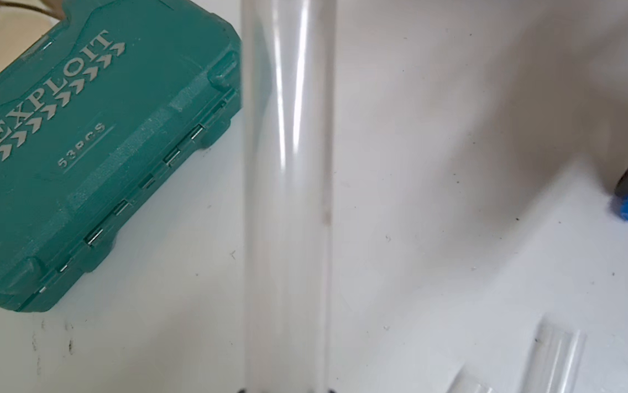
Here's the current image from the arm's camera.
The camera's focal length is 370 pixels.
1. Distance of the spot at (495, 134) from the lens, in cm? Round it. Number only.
27
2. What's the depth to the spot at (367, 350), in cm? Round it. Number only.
22
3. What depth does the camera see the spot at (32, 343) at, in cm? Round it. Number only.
24
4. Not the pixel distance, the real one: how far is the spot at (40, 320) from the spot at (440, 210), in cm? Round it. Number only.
29
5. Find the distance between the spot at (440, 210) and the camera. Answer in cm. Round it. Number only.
25
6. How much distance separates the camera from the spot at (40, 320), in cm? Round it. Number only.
25
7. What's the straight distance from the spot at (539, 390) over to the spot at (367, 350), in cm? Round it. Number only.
9
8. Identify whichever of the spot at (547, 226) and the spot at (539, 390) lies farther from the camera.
spot at (547, 226)
